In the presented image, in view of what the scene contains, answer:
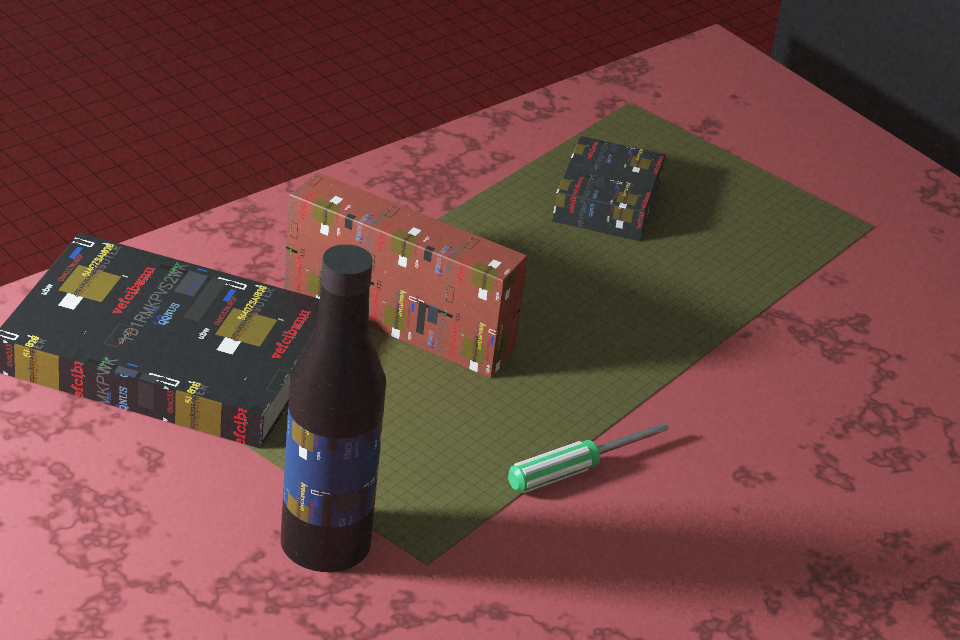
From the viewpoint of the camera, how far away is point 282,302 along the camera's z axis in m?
1.632

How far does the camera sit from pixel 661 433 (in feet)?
5.268

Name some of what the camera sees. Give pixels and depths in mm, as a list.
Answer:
- screwdriver (568, 460): 1544 mm

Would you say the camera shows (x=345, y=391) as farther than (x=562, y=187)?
No

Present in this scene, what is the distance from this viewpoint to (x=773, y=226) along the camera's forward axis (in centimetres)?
182.6

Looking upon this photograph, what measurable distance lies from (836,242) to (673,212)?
0.439 feet

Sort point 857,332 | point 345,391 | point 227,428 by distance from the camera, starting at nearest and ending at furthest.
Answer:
point 345,391 < point 227,428 < point 857,332

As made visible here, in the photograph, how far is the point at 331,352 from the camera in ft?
4.482

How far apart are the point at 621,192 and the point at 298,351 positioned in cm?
33.8

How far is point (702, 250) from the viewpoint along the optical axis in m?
1.790

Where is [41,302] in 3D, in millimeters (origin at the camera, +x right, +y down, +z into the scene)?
(-313, -13, 1604)

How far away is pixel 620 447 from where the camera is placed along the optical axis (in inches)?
62.56

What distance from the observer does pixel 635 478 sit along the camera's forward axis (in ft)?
5.132

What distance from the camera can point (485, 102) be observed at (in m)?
3.352

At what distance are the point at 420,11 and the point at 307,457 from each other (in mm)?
2217

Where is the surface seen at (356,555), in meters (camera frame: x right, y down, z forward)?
(-0.080, 0.153, 1.463)

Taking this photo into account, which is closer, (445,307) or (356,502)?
(356,502)

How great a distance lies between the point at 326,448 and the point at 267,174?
5.852 feet
